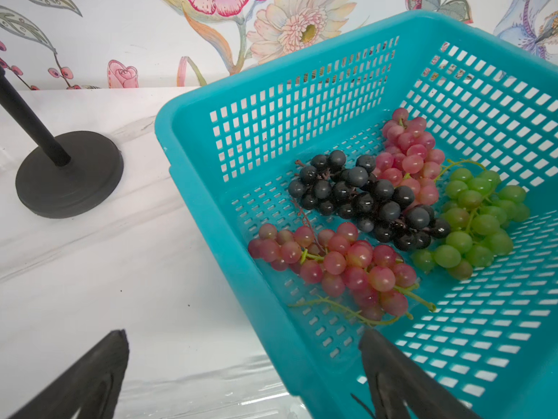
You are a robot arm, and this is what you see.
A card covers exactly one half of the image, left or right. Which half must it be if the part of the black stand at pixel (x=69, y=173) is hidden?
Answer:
left
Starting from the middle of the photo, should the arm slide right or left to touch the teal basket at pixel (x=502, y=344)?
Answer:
right
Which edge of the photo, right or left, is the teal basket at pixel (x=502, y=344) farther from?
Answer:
left
